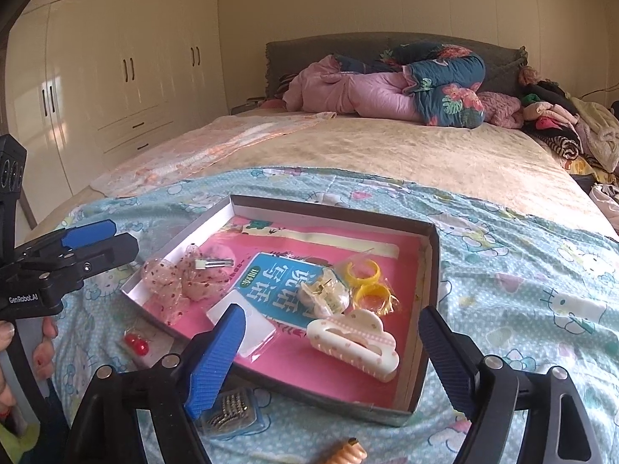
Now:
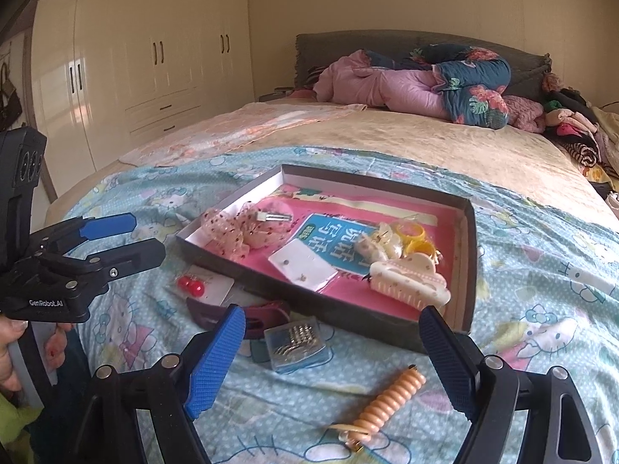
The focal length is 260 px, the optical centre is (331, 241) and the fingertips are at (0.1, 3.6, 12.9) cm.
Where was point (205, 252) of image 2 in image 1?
[145, 311]
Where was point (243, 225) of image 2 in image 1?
[184, 273]
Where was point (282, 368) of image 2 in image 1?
[218, 437]
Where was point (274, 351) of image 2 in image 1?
[207, 422]
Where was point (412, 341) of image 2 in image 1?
[353, 412]
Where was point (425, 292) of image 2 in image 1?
[368, 358]
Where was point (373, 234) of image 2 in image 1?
[316, 282]
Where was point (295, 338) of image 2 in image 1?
[227, 409]
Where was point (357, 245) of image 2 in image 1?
[300, 294]
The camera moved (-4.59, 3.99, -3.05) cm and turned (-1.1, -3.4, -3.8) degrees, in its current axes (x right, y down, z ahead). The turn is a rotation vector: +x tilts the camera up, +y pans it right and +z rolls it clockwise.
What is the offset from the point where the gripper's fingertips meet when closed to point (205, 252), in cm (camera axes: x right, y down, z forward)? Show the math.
Same point in image 1: (145, 311)
Lens distortion: too large to triangulate
Depth by eye ≈ 23.4 cm
Right of the camera ≈ -12.5 cm
Down from the camera ≈ 1.1 cm
Offset = (right, down, depth) - fingertips = (-12.5, 1.1, 23.4) - (0.1, 3.6, 12.9) = (-12.6, -2.5, 10.5) cm
Between the fingers? no
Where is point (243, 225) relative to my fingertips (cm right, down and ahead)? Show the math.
Same point in image 1: (184, 273)
Lens distortion: too large to triangulate
Depth by eye ≈ 29.3 cm
Right of the camera ≈ -10.4 cm
Down from the camera ≈ -1.9 cm
Offset = (right, down, depth) - fingertips = (-10.4, -1.9, 29.3) - (0.1, 3.6, 12.9) = (-10.5, -5.5, 16.4) cm
Between the fingers? no
